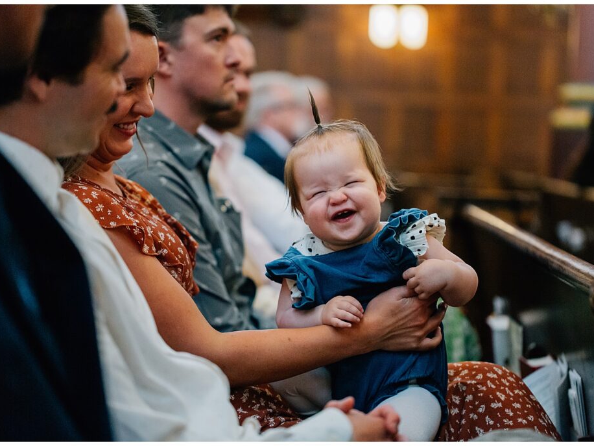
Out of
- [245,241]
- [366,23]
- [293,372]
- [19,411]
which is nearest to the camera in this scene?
[19,411]

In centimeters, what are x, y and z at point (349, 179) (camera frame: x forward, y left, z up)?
(144, -10, 8)

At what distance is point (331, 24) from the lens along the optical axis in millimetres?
9556

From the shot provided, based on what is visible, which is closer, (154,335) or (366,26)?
(154,335)

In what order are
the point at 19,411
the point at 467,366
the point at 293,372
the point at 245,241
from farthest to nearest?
1. the point at 245,241
2. the point at 467,366
3. the point at 293,372
4. the point at 19,411

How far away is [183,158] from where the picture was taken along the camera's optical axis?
2098mm

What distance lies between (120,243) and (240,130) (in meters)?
6.84

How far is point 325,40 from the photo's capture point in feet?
31.3

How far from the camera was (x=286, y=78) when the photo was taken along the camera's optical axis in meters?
6.97

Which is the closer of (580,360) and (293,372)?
(293,372)

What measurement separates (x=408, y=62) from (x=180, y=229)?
28.4 ft

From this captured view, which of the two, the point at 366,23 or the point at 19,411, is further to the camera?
the point at 366,23

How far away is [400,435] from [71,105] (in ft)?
2.52

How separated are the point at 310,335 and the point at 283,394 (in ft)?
0.76

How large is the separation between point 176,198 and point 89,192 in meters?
0.57

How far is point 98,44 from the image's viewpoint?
1.11 meters

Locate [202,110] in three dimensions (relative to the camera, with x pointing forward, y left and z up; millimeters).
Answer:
(2313, 295, 351)

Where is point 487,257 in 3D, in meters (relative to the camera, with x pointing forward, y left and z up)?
(3.51, -0.90, -0.16)

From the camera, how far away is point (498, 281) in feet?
10.9

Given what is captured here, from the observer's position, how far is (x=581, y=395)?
5.58ft

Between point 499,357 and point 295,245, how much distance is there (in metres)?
1.00

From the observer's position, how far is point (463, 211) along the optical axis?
402 centimetres

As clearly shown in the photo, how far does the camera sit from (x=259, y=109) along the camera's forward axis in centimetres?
603
